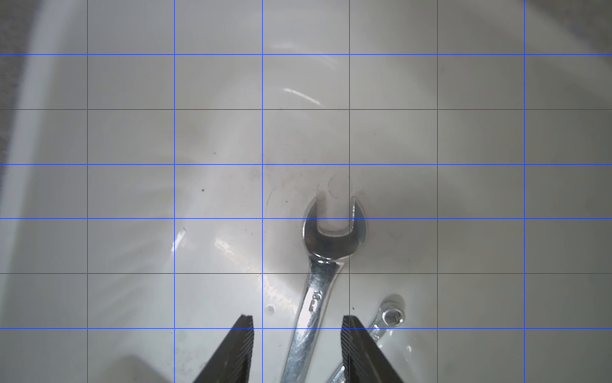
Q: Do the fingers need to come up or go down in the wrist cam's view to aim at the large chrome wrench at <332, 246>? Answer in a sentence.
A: Shift up, then it points at the large chrome wrench at <332, 246>.
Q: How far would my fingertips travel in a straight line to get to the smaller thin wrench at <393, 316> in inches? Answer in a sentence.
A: It measures 2.6 in.
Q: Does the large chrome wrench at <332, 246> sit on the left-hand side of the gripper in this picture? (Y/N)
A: N
